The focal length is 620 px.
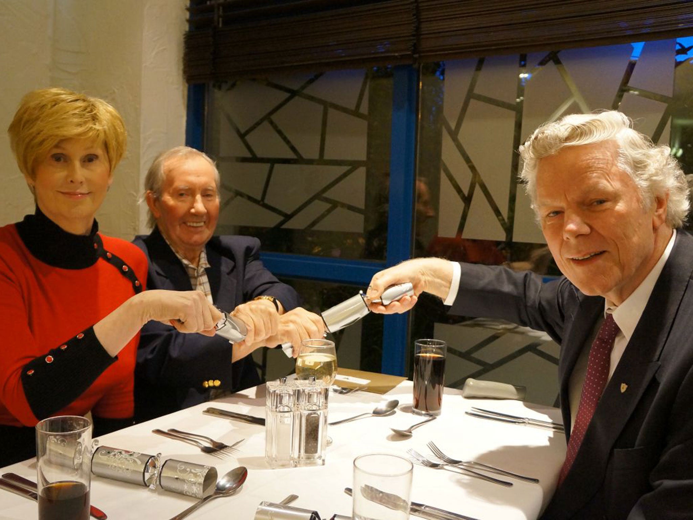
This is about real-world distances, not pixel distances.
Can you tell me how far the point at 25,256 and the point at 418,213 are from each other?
1840 millimetres

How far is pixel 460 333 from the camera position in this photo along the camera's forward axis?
9.94 ft

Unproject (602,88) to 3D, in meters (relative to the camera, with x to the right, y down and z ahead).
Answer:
(1.09, -0.73, 2.64)

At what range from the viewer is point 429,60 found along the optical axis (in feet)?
9.39

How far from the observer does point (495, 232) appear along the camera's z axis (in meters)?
2.90

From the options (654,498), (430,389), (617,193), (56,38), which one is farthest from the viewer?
(56,38)

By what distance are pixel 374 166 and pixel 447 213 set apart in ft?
1.47

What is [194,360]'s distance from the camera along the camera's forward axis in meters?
1.87

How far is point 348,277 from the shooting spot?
3.16 m

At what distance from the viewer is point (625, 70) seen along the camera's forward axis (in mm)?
2590

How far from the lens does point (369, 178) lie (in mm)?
3156

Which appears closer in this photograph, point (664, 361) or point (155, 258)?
point (664, 361)

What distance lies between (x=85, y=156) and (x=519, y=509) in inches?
59.6

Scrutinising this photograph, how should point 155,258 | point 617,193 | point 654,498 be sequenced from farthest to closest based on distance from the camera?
point 155,258
point 617,193
point 654,498

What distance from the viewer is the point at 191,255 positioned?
93.3 inches

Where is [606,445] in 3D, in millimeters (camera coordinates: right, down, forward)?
(515, 366, 1229)

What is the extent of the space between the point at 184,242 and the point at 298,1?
5.26 feet

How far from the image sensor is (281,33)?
3232 millimetres

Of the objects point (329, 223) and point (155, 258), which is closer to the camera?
point (155, 258)

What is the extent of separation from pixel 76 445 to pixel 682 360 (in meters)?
1.06

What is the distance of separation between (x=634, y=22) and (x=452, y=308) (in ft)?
4.57

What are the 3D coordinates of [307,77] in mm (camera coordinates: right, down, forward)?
(-208, -973, 3307)

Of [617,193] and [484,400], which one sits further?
[484,400]
